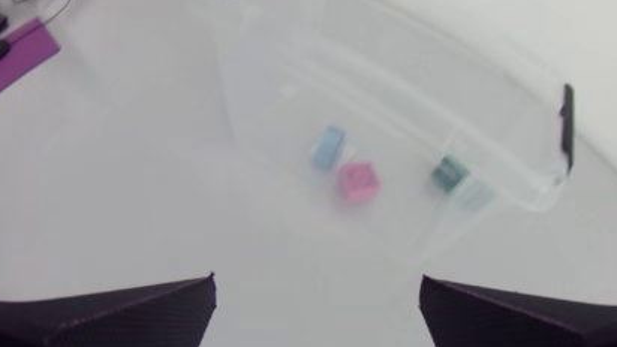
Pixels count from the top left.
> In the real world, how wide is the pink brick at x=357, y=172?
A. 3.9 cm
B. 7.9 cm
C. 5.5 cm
A.
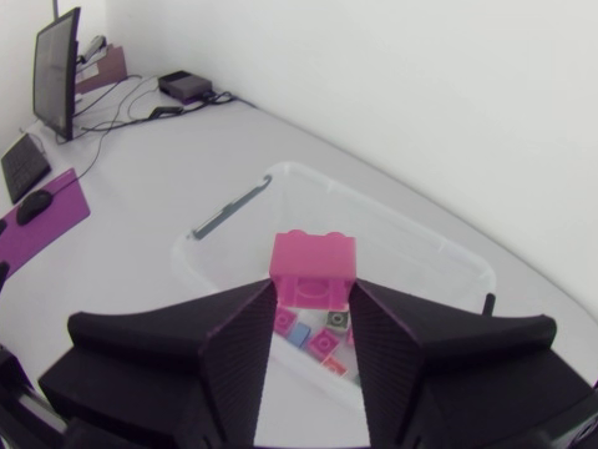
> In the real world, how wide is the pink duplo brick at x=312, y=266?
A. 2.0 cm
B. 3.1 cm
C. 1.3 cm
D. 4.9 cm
B.
